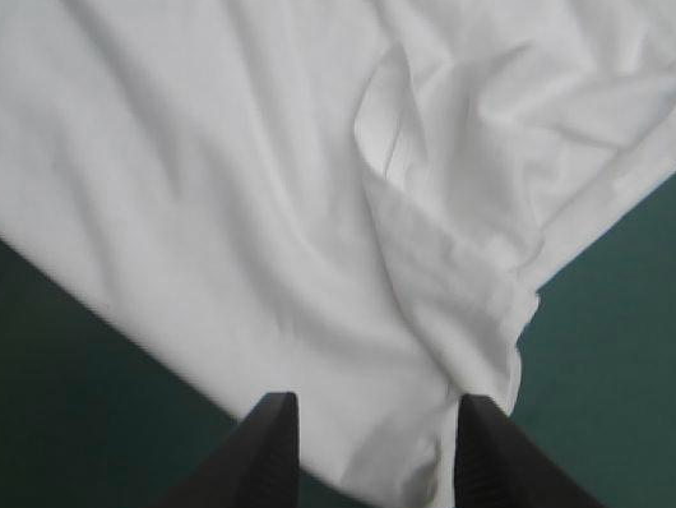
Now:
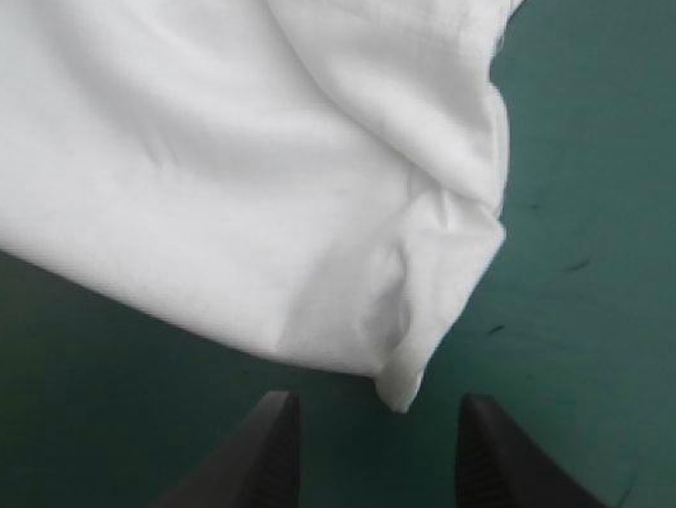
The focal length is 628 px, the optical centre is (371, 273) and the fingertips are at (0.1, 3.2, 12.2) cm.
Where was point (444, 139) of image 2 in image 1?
[478, 373]
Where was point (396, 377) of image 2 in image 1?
out of view
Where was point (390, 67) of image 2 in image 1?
[454, 320]
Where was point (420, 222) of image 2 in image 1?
[452, 424]
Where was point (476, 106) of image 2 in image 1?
[503, 362]
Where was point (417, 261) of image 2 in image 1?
[447, 454]
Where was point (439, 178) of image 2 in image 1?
[469, 395]
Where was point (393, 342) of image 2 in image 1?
[420, 503]
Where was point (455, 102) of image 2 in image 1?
[490, 354]
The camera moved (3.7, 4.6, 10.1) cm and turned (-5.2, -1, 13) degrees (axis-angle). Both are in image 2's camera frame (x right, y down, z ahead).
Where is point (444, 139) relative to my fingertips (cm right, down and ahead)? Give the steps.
Same point in image 1: (478, 373)
Lens distortion: small
Without the rotation = (478, 373) rotated by (5.2, 1, -13) degrees = (502, 288)
Disparity in y = 288 - 139 = 149 px
Pixels from centre = 288 - 273 = 15 px
Depth = (focal length × move down - pixels from centre × move ahead) / disparity = (628 × 4.6 - 15 × 10.1) / 149 = (2888.8 - 151.5) / 149 = 2737.3 / 149 = 18.4 cm
Right of the camera = (x - centre x) × depth / focal length = (444 - 371) × 18.4 / 628 = 2.1 cm
Down from the camera = (y - centre y) × depth / focal length = (139 - 273) × 18.4 / 628 = -3.9 cm
Offset = (right, down, depth) - fingertips = (2.1, -3.9, 18.4) - (0.1, 3.2, 12.2) = (2.0, -7.1, 6.2) cm
Is that point where the fingertips would close? no
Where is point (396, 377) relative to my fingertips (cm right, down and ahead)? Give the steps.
Same point in image 1: out of view, so can't triangulate
Estimated depth ≈ 17.8 cm
Right of the camera = (x - centre x) × depth / focal length = (396 - 371) × 17.8 / 628 = 0.7 cm
Down from the camera = (y - centre y) × depth / focal length = (377 - 273) × 17.8 / 628 = 2.9 cm
Offset = (right, down, depth) - fingertips = (0.7, 2.9, 17.8) - (0.1, 3.2, 12.2) = (0.6, -0.3, 5.6) cm
Is that point where the fingertips would close? no
